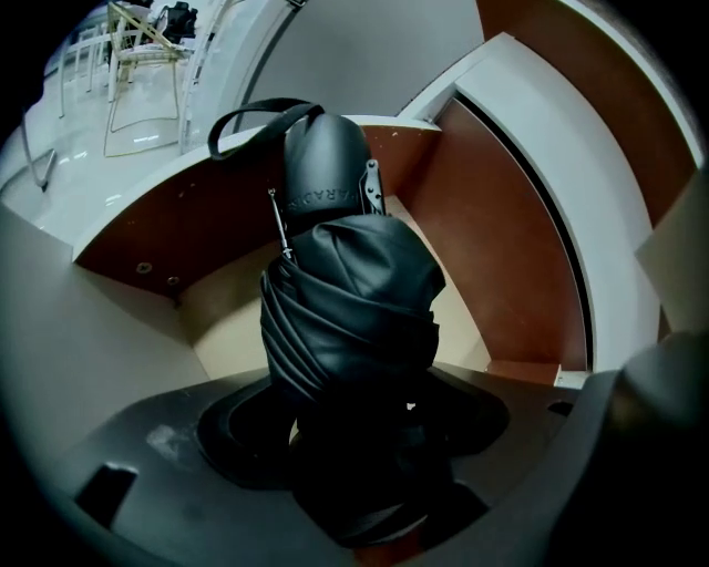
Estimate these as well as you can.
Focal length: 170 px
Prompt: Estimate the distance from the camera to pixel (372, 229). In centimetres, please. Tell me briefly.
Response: Somewhere near 7.6cm.

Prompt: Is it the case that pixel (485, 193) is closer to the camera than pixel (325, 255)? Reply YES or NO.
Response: NO

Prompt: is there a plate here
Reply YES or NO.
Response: NO

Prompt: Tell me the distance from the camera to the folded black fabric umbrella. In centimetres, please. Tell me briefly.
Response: About 7.5cm from the camera.

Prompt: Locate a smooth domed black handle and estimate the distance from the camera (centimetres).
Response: (321, 166), 8.0cm

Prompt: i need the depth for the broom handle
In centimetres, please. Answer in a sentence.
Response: I can't find the broom handle in this picture.

